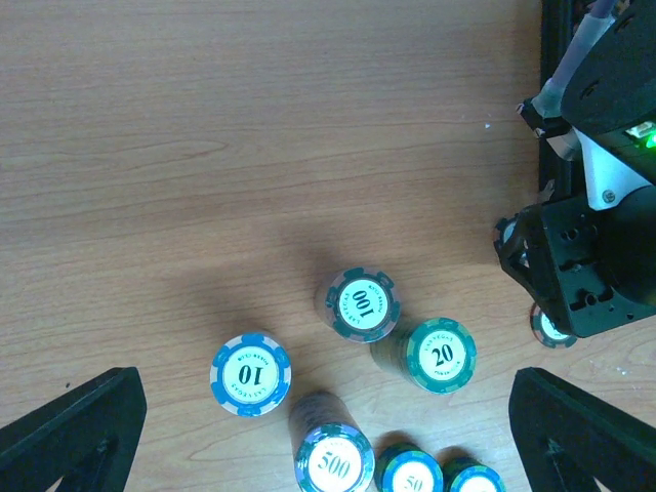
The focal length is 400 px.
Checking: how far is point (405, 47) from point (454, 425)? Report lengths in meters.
0.282 m
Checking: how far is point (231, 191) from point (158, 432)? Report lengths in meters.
0.163 m
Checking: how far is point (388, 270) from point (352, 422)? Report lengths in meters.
0.111 m
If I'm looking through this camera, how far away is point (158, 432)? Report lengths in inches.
9.8 in
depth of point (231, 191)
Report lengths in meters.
0.278 m
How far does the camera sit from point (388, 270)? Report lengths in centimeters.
28.4 cm
